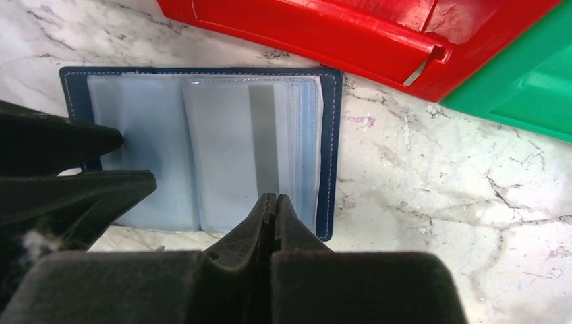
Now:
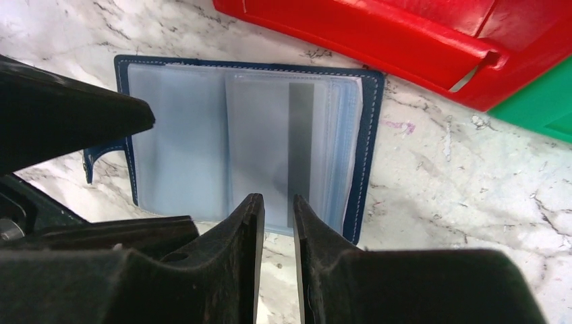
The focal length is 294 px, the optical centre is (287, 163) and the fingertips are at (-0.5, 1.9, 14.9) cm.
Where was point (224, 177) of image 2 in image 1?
[191, 185]
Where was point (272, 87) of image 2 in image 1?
[232, 91]
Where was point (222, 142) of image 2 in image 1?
[186, 150]
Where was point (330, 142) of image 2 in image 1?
[295, 141]
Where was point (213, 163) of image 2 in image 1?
[179, 171]
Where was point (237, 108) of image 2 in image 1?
[198, 115]
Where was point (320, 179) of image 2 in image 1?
[288, 180]
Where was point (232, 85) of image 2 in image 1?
[190, 91]
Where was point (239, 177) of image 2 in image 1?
[207, 184]
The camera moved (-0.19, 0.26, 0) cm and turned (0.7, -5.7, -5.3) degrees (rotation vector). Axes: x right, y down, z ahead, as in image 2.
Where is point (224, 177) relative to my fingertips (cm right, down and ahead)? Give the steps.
Same point in image 1: (191, 185)
Lens distortion: small
Corrected for the turn = (191, 185) rotated by (-0.7, 5.7, 5.3) degrees = (221, 181)
Shift in y = 181 - 177 = 4 px, too small to triangulate
Estimated depth ≈ 18.1 cm
Right of the camera = (x - centre x) * depth / focal length = (224 - 287) * 18.1 / 294 = -3.9 cm
Down from the camera = (y - centre y) * depth / focal length = (177 - 163) * 18.1 / 294 = 0.9 cm
Offset = (right, down, depth) - fingertips = (-3.9, 0.9, 18.1) - (-0.5, 1.9, 14.9) = (-3.4, -1.0, 3.2) cm
Would closing now pinch that exact spot? no
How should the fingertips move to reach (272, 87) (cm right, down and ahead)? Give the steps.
Same point in image 1: (232, 91)
Lens distortion: small
Corrected for the turn = (232, 91) rotated by (-0.7, 5.7, 5.3) degrees = (268, 92)
Shift in y = 92 - 87 = 5 px, too small to triangulate
Estimated depth ≈ 15.2 cm
Right of the camera = (x - centre x) * depth / focal length = (272 - 287) * 15.2 / 294 = -0.8 cm
Down from the camera = (y - centre y) * depth / focal length = (87 - 163) * 15.2 / 294 = -3.9 cm
Offset = (right, down, depth) - fingertips = (-0.8, -3.9, 15.2) - (-0.5, 1.9, 14.9) = (-0.3, -5.8, 0.3) cm
Would closing now pinch that exact spot? no
